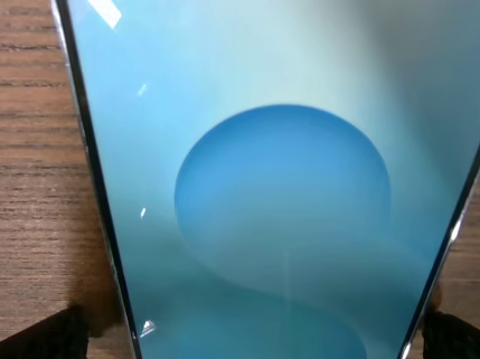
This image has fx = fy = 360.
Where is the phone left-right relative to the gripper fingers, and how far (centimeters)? right 0.6 cm
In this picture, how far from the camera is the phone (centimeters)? about 6.4 cm
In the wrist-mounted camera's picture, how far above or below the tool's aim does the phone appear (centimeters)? up 5.7 cm
